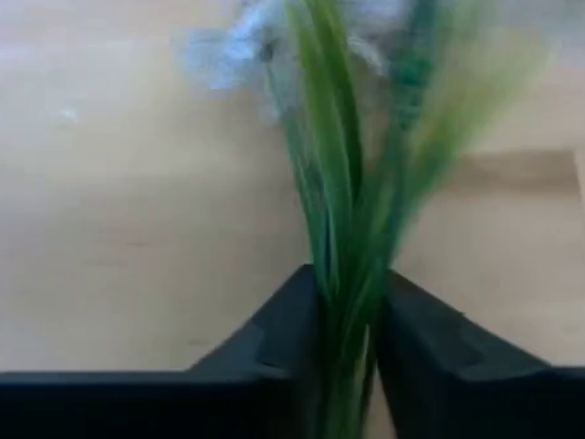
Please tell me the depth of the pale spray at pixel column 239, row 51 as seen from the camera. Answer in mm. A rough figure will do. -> 130 mm
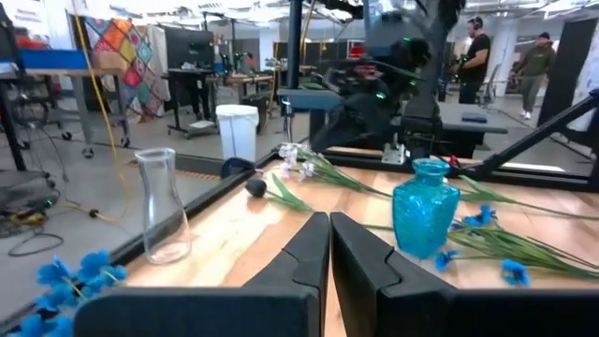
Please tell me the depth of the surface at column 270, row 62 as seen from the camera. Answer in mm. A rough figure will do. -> 5221 mm
